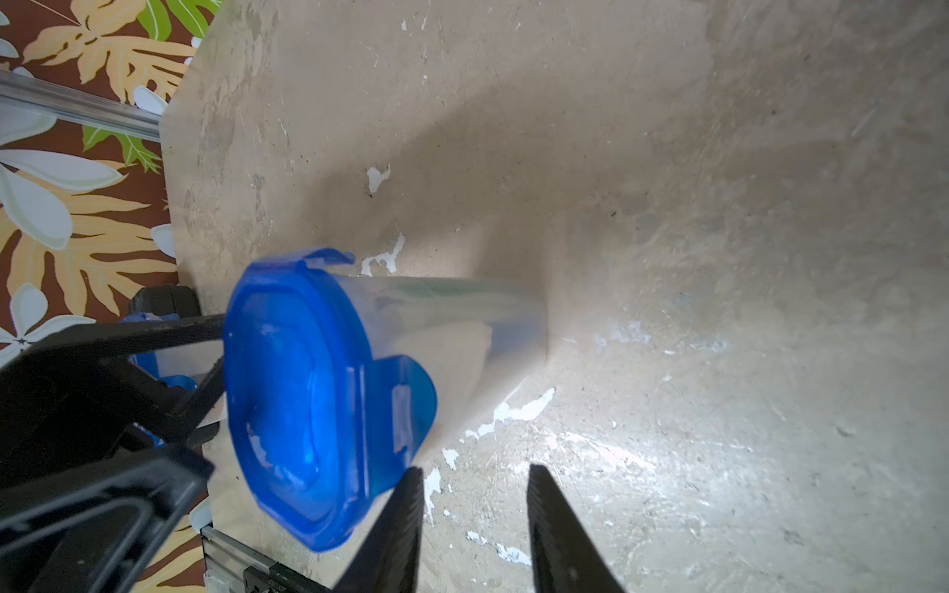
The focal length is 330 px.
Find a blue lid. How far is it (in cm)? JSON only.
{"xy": [331, 414], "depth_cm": 9.0}
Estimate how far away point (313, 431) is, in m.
0.096
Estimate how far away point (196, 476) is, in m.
0.091
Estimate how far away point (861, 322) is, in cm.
13.4
